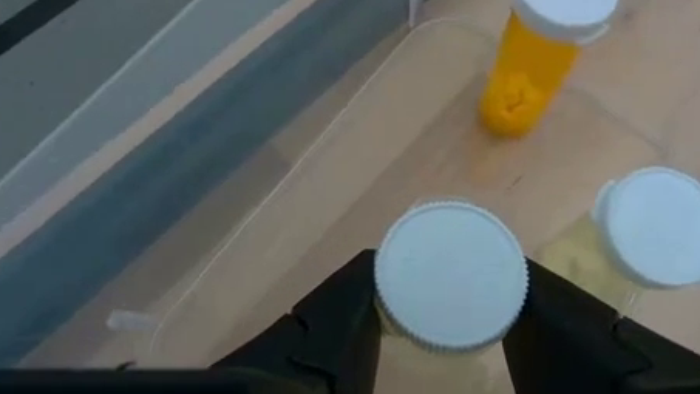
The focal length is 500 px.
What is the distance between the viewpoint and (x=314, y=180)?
0.542ft

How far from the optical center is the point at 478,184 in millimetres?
162

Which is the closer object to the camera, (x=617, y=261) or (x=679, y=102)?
(x=617, y=261)

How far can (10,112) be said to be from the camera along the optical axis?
1.08 m

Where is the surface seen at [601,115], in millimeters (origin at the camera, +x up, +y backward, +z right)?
(29, -167, 88)

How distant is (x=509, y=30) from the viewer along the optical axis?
13.1cm

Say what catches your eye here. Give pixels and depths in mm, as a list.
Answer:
- white-capped amber medicine bottle (530,62): 133 mm

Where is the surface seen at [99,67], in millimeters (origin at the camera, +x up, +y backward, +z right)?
(271, -1093, -519)

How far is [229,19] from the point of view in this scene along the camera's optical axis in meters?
0.17

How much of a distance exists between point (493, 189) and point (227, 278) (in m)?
0.09

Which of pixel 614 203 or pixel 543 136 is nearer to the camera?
pixel 614 203

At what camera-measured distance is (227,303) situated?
15.5 centimetres

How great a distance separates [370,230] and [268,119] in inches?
1.94

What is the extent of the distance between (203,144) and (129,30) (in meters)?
1.10

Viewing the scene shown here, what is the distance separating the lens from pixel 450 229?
87 mm

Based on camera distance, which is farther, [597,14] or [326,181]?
[326,181]

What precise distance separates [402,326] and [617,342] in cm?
3.3

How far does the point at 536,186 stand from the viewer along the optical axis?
161 mm
